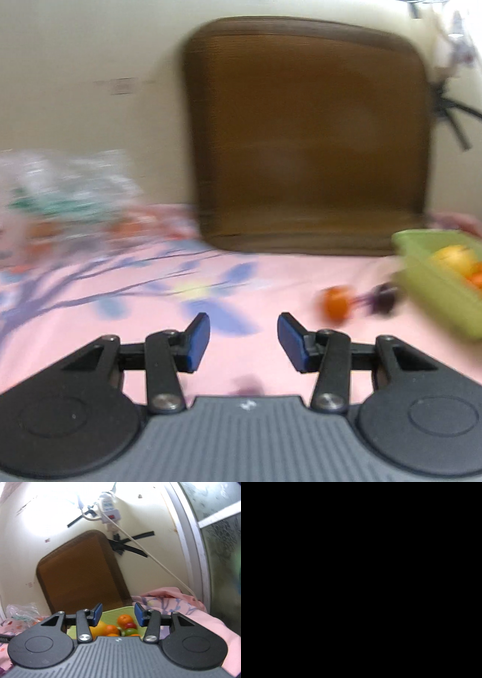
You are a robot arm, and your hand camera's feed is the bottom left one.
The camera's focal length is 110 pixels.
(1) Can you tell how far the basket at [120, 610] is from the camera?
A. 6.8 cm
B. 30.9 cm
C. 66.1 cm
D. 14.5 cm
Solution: B
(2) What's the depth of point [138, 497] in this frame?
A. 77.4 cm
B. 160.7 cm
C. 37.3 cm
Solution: C
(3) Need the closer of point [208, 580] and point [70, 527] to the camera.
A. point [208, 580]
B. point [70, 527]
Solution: A
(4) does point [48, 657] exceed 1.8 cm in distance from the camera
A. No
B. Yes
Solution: B
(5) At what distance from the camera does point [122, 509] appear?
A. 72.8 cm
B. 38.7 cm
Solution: B
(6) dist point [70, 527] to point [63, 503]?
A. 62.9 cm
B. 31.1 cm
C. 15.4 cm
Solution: C
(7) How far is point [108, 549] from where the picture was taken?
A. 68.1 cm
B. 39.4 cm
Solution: B
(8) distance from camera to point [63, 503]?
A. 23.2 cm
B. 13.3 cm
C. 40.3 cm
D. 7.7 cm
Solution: C
